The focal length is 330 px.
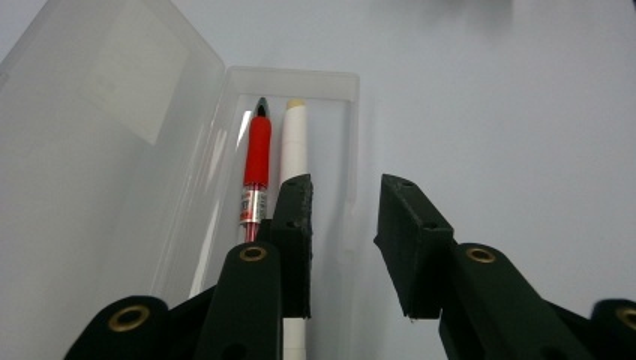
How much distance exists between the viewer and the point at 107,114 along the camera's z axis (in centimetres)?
11.6

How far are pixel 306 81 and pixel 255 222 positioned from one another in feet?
0.27

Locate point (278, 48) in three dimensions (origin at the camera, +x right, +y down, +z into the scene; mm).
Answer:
(-25, -84, 208)

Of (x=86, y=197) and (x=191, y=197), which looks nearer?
(x=86, y=197)

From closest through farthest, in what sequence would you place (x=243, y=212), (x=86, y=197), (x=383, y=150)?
(x=86, y=197) < (x=243, y=212) < (x=383, y=150)

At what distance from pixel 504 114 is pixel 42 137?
0.685 ft

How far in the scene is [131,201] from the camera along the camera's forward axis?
12.9 cm

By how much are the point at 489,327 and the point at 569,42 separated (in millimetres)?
234

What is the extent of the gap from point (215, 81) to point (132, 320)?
0.457 ft

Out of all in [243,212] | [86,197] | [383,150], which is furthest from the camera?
[383,150]

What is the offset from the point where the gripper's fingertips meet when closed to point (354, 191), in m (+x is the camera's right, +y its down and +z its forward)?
(0.008, -0.001, 0.048)

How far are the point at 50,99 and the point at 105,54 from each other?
2.7 cm

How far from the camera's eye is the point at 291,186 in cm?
9.5

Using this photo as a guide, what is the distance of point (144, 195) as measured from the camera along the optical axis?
5.31 inches

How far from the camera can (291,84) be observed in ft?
0.59

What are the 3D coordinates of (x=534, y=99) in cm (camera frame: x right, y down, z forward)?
(12.7, -4.6, 18.7)

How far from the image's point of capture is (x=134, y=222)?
132mm

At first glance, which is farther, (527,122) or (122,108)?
(527,122)

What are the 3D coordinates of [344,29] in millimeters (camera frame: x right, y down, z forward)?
(19, -100, 216)

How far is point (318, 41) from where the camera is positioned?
21.1cm

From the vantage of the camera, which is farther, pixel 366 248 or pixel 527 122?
pixel 527 122

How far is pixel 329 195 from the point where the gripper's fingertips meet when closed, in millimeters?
48

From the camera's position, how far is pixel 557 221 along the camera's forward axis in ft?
0.51

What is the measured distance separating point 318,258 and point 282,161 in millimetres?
51

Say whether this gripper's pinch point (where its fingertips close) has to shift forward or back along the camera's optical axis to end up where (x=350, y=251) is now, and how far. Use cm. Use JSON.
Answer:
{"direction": "forward", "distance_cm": 3.6}

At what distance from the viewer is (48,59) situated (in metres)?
0.10

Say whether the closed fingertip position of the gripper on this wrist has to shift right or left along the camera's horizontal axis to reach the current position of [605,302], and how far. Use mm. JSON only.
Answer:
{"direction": "right", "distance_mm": 44}
